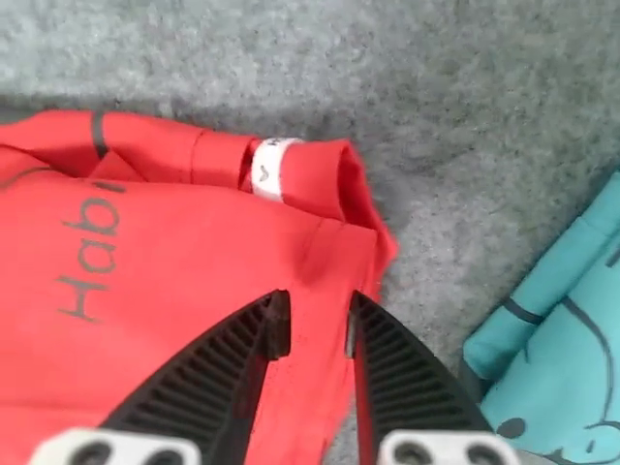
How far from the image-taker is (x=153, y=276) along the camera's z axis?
15.7 centimetres

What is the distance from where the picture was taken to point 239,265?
0.503ft

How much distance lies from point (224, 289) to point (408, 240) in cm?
7.3

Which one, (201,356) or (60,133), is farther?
(60,133)

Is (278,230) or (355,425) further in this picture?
(355,425)

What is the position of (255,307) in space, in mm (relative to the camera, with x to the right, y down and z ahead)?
(-14, 22, 122)

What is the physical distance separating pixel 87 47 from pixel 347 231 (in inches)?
4.38

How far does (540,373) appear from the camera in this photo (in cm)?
16.0

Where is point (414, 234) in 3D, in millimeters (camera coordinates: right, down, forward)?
(42, 2, 171)

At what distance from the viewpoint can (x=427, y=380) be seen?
0.304ft

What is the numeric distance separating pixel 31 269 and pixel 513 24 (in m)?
0.187

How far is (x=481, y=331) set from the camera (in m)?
0.180

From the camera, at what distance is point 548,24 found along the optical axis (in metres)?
0.145

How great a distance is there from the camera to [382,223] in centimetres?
15.7

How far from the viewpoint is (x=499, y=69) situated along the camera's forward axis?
0.150m

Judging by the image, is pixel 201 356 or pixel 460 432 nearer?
pixel 460 432

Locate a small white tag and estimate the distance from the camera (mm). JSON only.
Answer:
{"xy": [266, 167], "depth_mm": 147}

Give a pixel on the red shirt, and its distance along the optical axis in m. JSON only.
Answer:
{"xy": [165, 270], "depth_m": 0.156}

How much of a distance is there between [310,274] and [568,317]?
94mm
